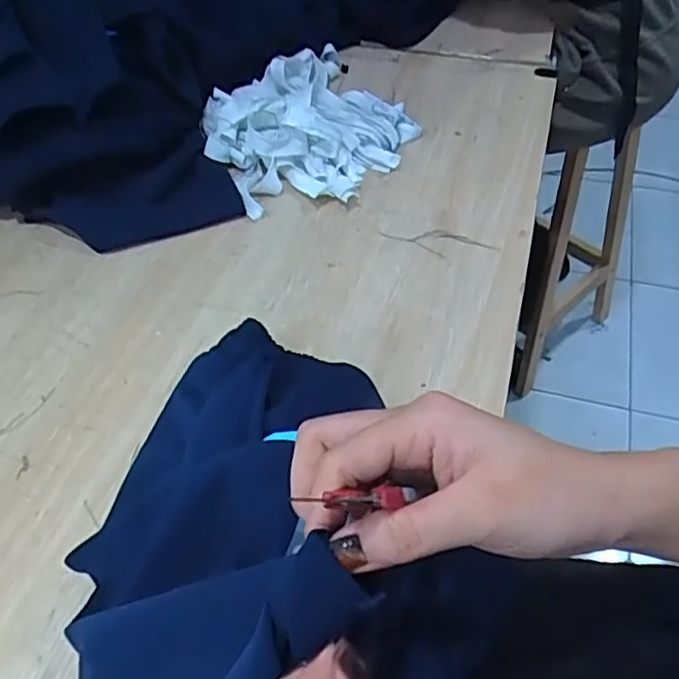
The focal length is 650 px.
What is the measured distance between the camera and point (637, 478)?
26.2cm

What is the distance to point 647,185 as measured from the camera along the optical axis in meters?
1.76

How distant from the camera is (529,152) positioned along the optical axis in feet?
2.14

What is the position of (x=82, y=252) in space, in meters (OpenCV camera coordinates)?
(-0.226, -0.077, 0.572)

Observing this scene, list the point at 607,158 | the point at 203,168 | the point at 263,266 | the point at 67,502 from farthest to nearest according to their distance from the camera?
the point at 607,158 → the point at 203,168 → the point at 263,266 → the point at 67,502

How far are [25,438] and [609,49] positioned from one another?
2.591ft

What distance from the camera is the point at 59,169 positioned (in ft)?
1.87

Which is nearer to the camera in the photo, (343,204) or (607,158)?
(343,204)

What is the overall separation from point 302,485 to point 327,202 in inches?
15.32

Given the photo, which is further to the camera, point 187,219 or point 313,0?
point 313,0

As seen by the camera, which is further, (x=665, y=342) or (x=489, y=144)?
(x=665, y=342)

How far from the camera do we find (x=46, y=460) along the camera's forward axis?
446mm

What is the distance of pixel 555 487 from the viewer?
243 millimetres

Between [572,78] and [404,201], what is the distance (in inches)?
13.98

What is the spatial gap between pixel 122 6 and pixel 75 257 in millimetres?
232

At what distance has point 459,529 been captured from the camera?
23.2 centimetres

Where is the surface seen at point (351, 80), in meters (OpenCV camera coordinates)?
(0.014, -0.300, 0.753)

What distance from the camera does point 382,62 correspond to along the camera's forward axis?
76.8cm

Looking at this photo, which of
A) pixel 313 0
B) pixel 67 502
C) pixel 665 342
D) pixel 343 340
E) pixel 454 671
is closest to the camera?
pixel 454 671

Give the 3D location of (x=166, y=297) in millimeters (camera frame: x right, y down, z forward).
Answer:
(-143, -35, 539)

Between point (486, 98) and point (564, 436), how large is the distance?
2.845 ft

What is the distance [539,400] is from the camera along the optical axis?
1.39 m

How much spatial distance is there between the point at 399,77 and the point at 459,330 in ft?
1.21
